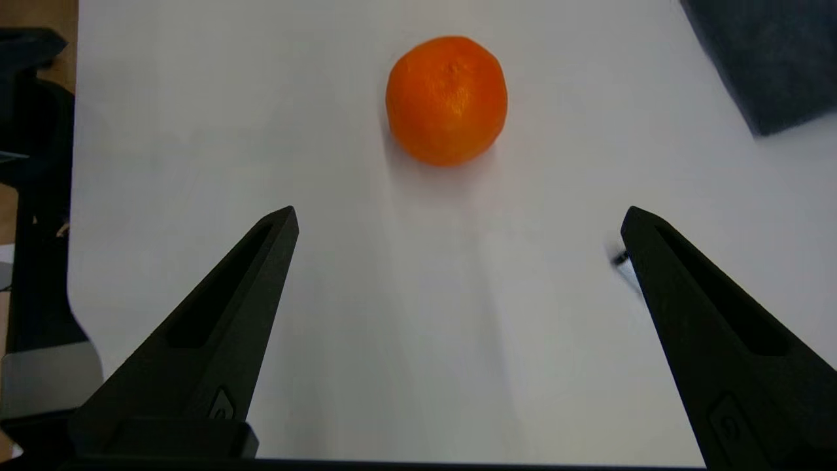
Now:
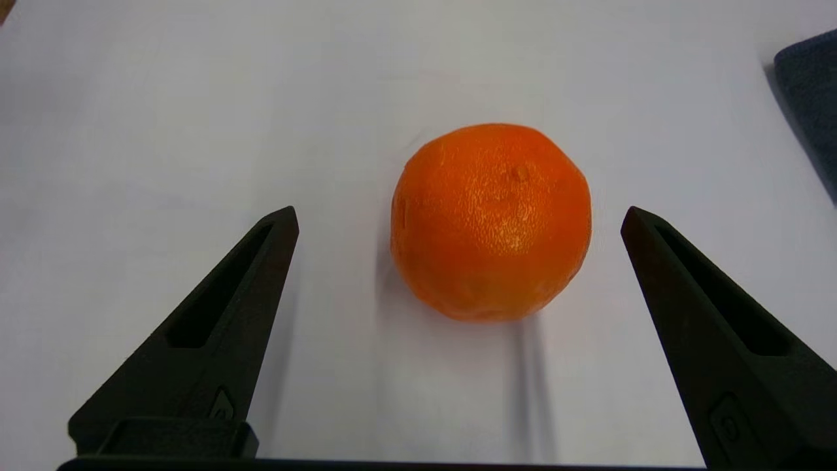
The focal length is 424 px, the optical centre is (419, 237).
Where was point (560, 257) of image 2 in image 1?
[486, 113]
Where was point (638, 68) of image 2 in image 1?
out of view
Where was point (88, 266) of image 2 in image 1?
[203, 180]
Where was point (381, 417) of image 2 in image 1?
[403, 232]
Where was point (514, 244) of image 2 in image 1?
[456, 110]
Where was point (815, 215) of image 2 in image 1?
[683, 57]
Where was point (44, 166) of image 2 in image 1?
[148, 123]
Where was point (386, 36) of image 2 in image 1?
out of view
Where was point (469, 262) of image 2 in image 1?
[434, 125]
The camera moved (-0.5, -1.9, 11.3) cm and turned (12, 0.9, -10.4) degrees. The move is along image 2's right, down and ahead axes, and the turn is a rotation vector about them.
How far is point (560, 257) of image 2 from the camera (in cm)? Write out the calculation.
In image 1: (486, 113)
Lens distortion: small
With the camera's turn undone = (486, 113) rotated by (-12, -0.9, 10.4) degrees = (490, 218)
Shift in x = 490 - 560 = -70 px
Pixels from centre = 490 - 419 = 71 px
Depth = (focal length · move right - pixels from centre · move ahead) / shift = (424 · (-0.5) - 71 · 11.3) / (-70) = (-212 - 802.3) / (-70) = -1014.3 / (-70) = 14.5 cm
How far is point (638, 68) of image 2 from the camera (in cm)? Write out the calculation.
In image 1: out of view, so can't triangulate
Depth by eye ≈ 27.9 cm
